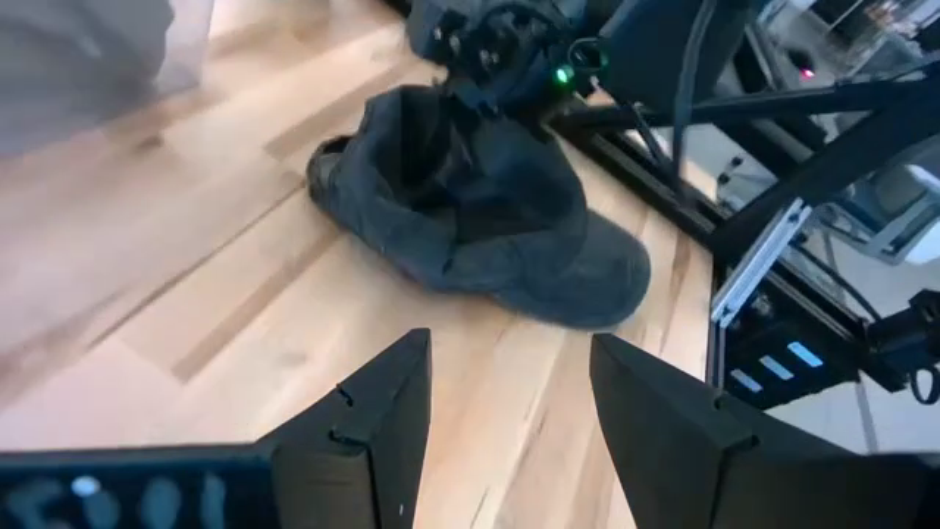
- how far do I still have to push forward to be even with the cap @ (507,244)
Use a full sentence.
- The fingertips would draw level with the cap @ (507,244) after a forward move of 19.3 cm.
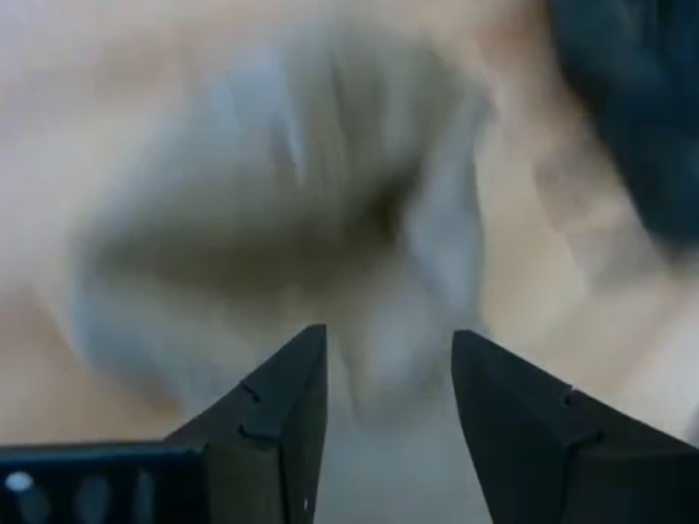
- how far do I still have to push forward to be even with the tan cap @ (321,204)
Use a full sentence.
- The fingertips would draw level with the tan cap @ (321,204) after a forward move of 15.8 cm.
